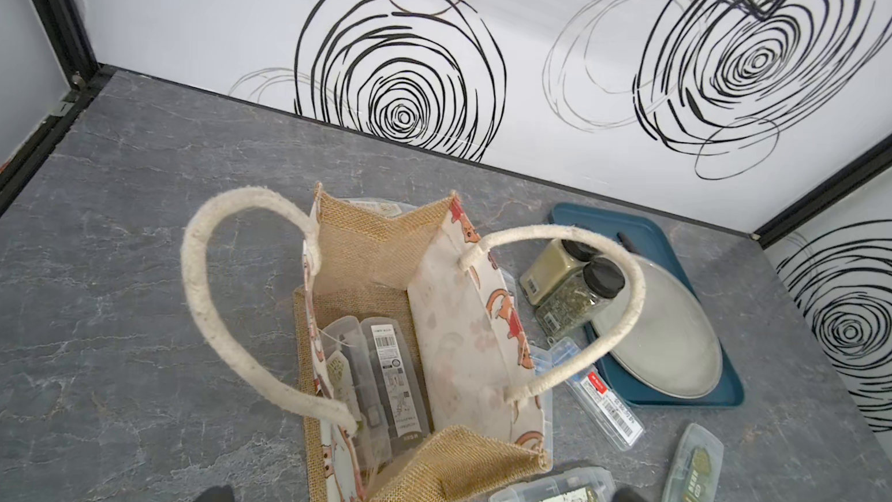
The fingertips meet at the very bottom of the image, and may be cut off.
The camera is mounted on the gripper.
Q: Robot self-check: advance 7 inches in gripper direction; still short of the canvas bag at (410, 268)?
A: Yes
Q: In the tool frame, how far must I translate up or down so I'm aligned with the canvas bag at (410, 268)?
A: Down: 3.1 inches
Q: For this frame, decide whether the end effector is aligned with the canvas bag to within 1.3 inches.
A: No
